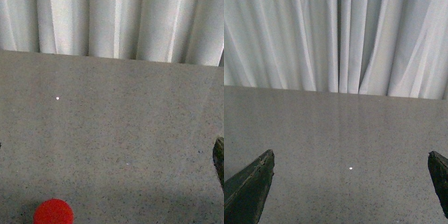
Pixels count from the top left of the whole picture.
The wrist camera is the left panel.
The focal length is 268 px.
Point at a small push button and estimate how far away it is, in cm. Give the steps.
Pixel: (53, 218)
Endpoints: (33, 221), (73, 221)
Apparent size = 73 - 33 = 40 px
Actual size ≈ 3.7 cm
Depth = focal length × actual size / apparent size = 268 × 3.7 / 40 = 24.8 cm
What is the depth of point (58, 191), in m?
0.361
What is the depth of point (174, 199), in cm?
34.7
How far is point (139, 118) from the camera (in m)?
0.493
